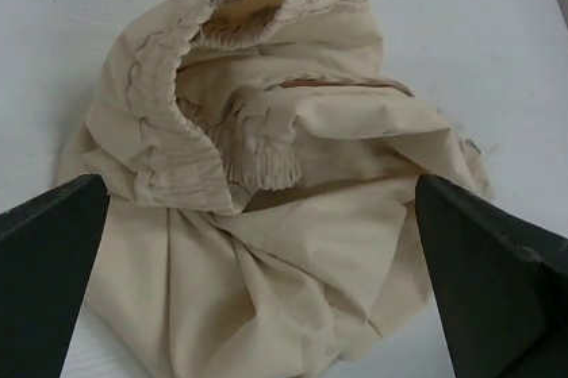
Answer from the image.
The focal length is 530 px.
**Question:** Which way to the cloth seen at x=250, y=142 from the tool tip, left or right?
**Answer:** To line up with the cloth, the gripper must shift left.

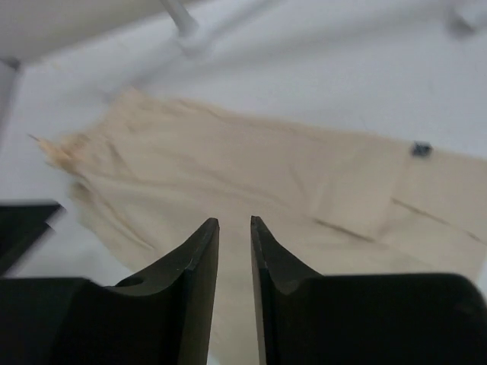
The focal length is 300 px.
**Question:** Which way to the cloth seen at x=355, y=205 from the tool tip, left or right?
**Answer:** To line up with the cloth, the gripper must shift right.

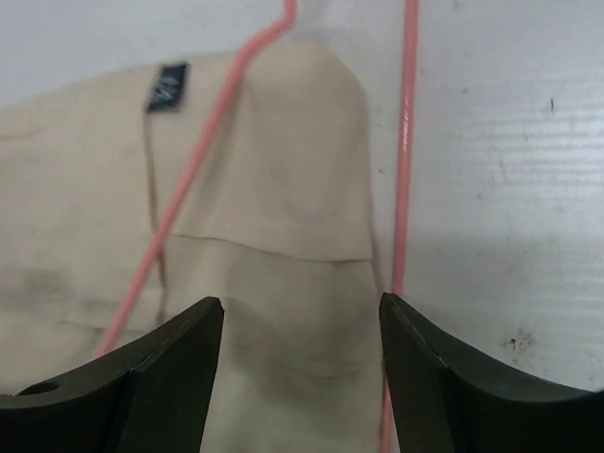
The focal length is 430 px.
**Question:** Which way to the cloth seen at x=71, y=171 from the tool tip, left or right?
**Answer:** To line up with the cloth, the gripper must shift left.

